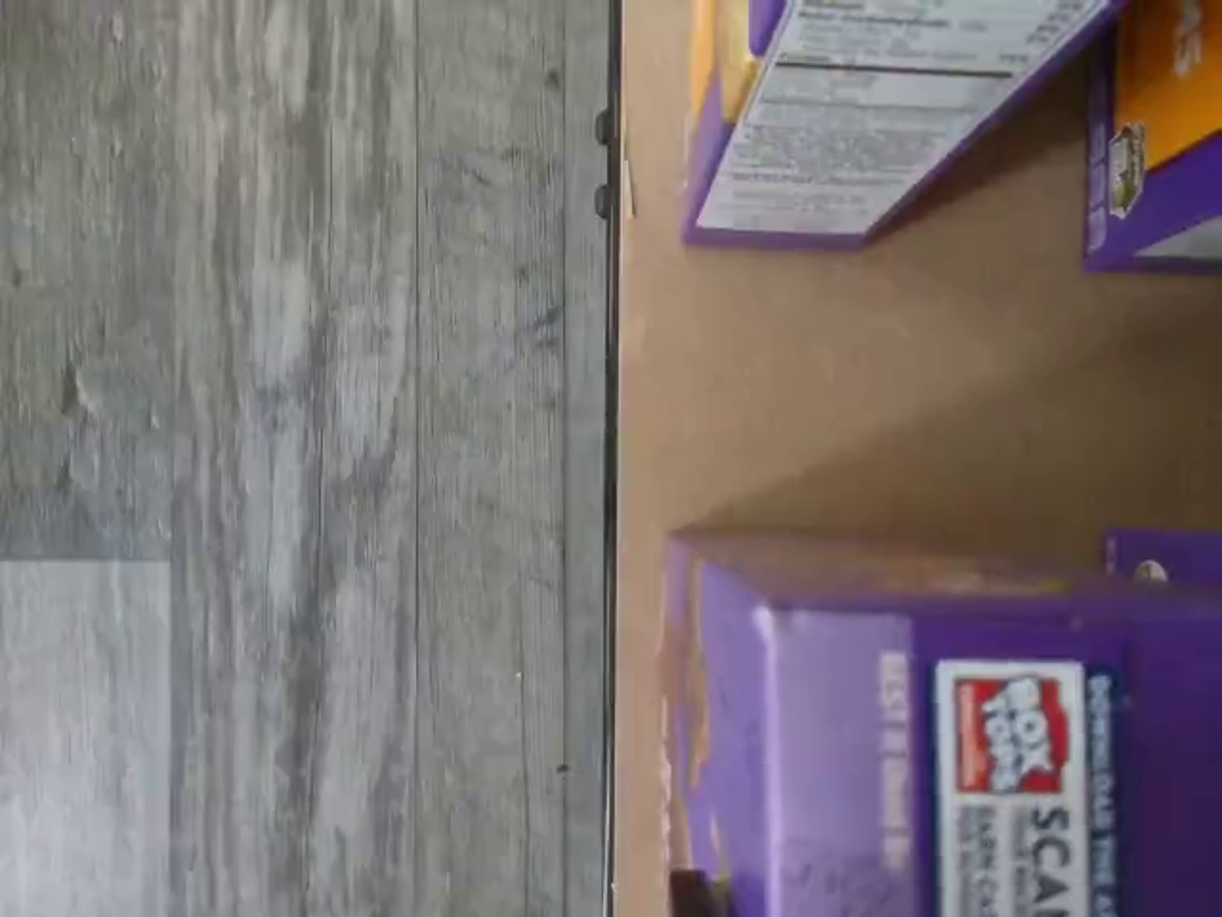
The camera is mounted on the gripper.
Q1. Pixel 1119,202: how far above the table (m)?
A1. 0.021

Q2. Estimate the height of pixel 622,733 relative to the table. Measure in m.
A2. 0.000

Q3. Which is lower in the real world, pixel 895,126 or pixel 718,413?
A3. pixel 718,413

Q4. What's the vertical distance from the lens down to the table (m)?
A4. 0.302

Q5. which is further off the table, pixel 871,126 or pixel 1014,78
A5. pixel 1014,78

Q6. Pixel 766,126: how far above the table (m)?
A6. 0.100

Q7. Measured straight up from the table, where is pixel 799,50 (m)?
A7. 0.134

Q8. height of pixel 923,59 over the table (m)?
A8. 0.132

